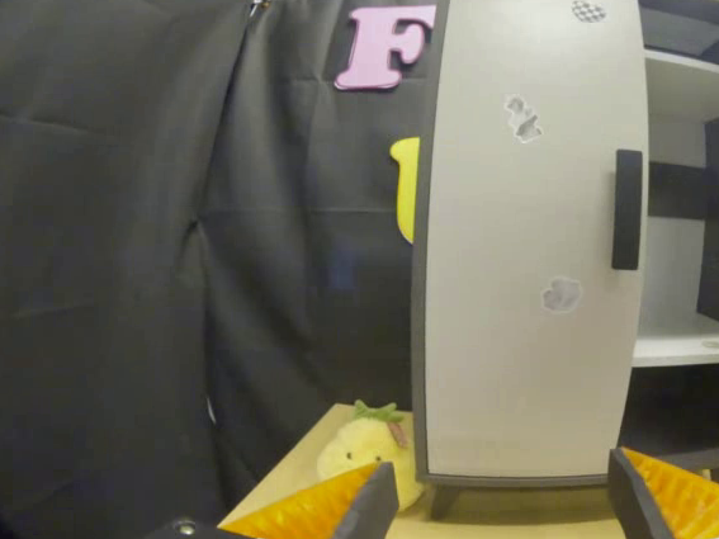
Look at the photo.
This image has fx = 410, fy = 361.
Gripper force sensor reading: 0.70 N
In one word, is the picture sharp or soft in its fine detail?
Soft
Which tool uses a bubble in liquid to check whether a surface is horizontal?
A spirit level
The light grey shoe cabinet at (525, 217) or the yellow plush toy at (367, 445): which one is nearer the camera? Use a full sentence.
Between the light grey shoe cabinet at (525, 217) and the yellow plush toy at (367, 445), the one closer to the camera is the light grey shoe cabinet.
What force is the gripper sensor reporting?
0.70 N
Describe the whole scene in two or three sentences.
A pale cabinet door with a dark vertical handle and a few stickers stands in front of a black cloth backdrop, with open white shelves to its right. A yellow plush toy with a green top sits on a light wooden surface beside it, and pink and yellow letter shapes show on the cloth. Two orange-and-dark gripper fingers reach in from the bottom.
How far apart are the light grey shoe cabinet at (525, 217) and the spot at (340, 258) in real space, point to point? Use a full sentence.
From the light grey shoe cabinet at (525, 217) to the spot at (340, 258) it is 67.2 cm.
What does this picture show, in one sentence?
It shows a robot gripper's view of a pale cabinet and a yellow plush toy in front of a black cloth.
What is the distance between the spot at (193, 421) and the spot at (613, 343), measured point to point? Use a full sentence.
distance from the spot at (193, 421) to the spot at (613, 343) is roughly 107.4 cm
